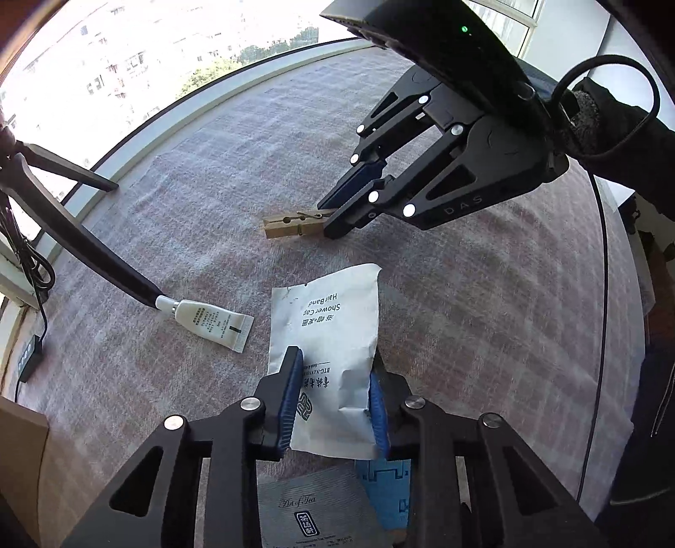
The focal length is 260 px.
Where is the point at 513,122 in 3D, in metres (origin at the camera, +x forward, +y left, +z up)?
(0.063, -0.066, 0.060)

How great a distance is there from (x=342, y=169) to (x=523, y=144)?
0.18m

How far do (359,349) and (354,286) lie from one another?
0.100ft

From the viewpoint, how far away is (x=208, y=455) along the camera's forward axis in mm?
62

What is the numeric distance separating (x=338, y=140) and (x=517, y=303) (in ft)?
0.76

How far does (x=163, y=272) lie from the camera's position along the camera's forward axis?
0.544ft

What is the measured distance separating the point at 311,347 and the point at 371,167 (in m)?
0.10

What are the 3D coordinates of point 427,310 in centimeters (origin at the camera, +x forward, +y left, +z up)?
(17.0, -6.5, -1.7)

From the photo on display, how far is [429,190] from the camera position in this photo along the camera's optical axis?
0.10 m

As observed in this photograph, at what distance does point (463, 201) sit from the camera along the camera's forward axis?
3.38 inches

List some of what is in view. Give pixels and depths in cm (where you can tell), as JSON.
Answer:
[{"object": "grey tea packet", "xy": [312, 510]}, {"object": "white shower cap sachet", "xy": [333, 337], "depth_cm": 11.2}, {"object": "blue card", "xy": [388, 485], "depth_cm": 11.4}]

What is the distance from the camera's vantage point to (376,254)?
18.5 centimetres

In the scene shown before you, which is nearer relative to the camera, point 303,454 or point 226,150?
point 303,454

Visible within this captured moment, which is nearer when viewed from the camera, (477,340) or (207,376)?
(207,376)

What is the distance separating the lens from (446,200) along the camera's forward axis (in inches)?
3.50

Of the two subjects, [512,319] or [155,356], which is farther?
[512,319]

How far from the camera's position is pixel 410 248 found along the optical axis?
0.623ft

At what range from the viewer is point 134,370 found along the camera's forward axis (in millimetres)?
134
